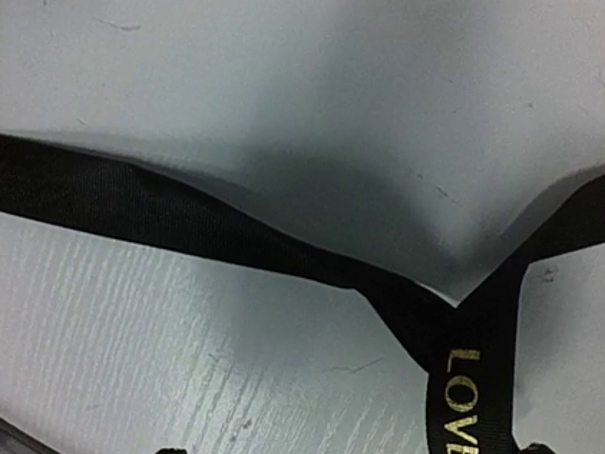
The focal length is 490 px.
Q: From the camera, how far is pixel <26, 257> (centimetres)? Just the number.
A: 14.9
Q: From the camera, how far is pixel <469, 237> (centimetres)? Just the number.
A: 14.0
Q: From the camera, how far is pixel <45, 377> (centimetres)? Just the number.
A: 15.4
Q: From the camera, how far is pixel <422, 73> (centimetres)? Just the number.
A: 13.6
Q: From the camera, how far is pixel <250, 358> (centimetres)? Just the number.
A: 14.8
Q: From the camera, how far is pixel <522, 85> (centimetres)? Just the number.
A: 13.4
